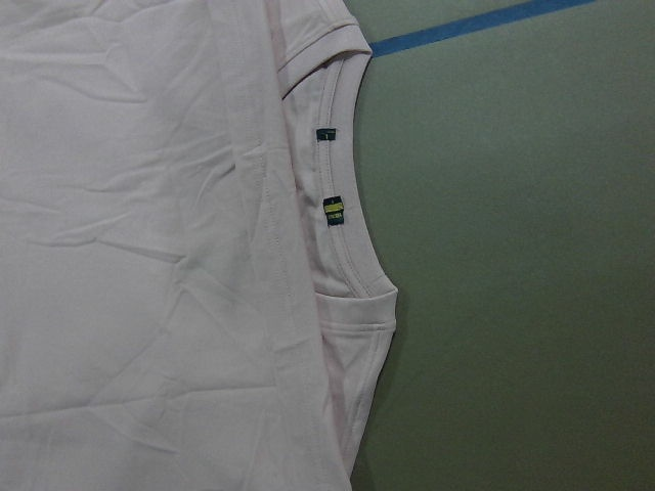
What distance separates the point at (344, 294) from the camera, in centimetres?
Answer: About 29.8 cm.
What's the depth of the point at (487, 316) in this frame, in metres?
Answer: About 0.277 m.
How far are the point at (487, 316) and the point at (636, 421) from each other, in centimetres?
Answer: About 9.4 cm.
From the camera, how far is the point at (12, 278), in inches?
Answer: About 14.0 in.
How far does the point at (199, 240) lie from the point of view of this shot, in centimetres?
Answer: About 32.2 cm.
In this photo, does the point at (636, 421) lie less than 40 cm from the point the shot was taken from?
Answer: Yes.
